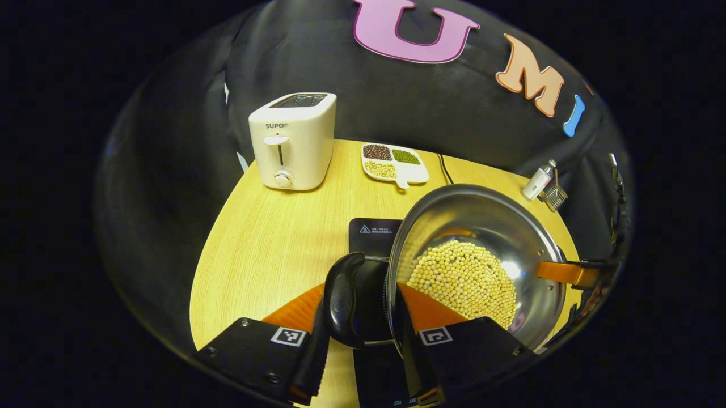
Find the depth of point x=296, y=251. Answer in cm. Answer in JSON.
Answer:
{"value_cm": 22.4}
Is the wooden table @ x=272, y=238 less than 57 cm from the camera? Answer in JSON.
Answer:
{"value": true}
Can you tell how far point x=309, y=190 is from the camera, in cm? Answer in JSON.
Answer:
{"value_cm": 30.7}
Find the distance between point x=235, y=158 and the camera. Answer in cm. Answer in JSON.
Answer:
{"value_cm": 43.1}
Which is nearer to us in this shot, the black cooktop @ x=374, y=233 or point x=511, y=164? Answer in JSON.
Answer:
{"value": "black cooktop @ x=374, y=233"}
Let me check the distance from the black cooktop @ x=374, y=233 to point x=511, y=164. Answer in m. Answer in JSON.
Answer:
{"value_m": 0.654}
